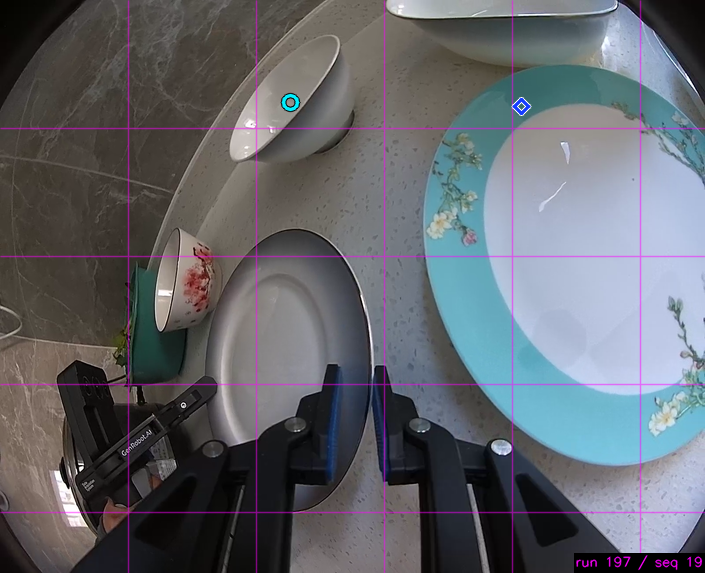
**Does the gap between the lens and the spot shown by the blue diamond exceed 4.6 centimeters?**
Yes

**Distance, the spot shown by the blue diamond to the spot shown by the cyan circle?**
roughly 20 centimeters

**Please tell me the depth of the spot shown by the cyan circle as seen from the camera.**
It's about 20 centimeters away.

